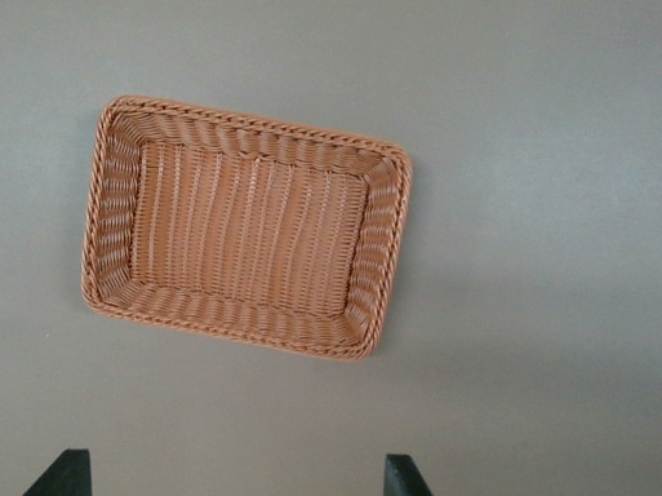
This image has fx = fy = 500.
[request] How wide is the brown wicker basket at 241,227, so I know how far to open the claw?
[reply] 9.4 inches.
